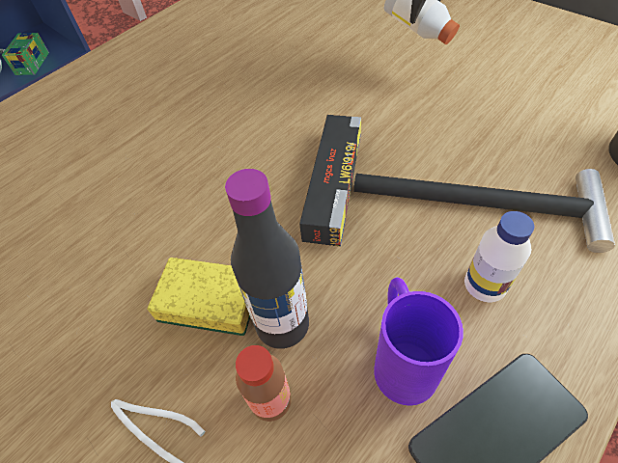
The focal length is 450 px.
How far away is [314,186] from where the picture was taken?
565 millimetres

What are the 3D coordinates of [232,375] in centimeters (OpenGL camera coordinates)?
(-8.0, -15.0, -47.2)

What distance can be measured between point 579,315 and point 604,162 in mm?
247

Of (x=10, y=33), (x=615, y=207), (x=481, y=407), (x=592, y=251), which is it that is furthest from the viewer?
(x=10, y=33)

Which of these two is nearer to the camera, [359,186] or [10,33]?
[359,186]

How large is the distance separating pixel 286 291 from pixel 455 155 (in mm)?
367

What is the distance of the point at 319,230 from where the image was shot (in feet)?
1.760

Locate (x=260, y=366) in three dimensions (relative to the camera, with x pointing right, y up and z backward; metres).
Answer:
(-0.040, -0.109, -0.368)

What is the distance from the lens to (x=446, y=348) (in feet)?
1.351

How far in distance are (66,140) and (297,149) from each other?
1.194 ft

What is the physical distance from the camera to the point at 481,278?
1.561 ft

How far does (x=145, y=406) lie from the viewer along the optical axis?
18.07 inches

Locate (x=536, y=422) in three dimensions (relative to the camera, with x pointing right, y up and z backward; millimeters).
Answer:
(211, -177, -421)

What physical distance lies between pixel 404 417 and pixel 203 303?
23.5cm

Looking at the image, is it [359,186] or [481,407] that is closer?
[481,407]

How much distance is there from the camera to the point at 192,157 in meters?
0.664

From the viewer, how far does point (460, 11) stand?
85.0cm

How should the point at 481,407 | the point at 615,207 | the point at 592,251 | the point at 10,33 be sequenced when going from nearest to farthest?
the point at 481,407
the point at 592,251
the point at 615,207
the point at 10,33

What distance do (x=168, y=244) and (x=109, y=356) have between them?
150mm

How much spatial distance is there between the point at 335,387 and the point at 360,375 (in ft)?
0.093

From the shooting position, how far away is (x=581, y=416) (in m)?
0.421

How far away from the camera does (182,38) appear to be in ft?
2.799

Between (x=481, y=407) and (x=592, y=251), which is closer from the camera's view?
(x=481, y=407)
